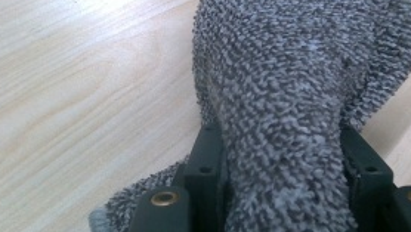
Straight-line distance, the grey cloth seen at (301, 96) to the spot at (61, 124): 5 inches.
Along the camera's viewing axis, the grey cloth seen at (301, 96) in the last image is 3 inches out.
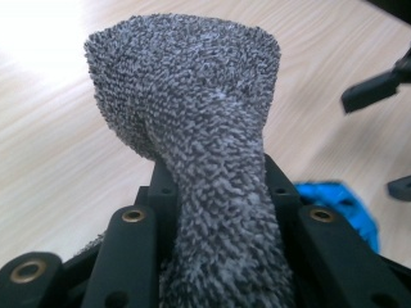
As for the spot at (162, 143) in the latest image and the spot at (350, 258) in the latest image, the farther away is the spot at (162, 143) in the latest image.
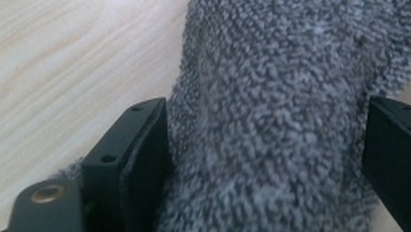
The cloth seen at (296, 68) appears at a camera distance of 3 inches.
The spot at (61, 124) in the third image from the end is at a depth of 6 inches.
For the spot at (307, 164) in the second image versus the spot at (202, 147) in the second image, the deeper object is the spot at (307, 164) in the second image.
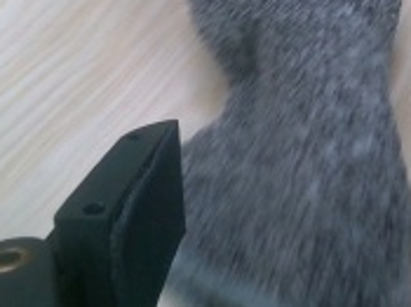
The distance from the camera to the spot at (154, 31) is 8 inches.
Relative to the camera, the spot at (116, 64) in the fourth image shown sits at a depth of 8 inches.
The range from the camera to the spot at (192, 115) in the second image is 3 inches.
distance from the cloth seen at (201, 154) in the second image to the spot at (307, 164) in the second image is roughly 8 inches
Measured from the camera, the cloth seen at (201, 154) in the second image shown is 3 inches away.
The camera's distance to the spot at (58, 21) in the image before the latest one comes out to 6 inches.
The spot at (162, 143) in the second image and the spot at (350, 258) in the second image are 2 inches apart.
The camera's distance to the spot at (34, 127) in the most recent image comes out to 8 inches.
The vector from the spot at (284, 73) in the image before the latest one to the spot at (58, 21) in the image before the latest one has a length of 5 inches.
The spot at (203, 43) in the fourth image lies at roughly 8 inches from the camera.
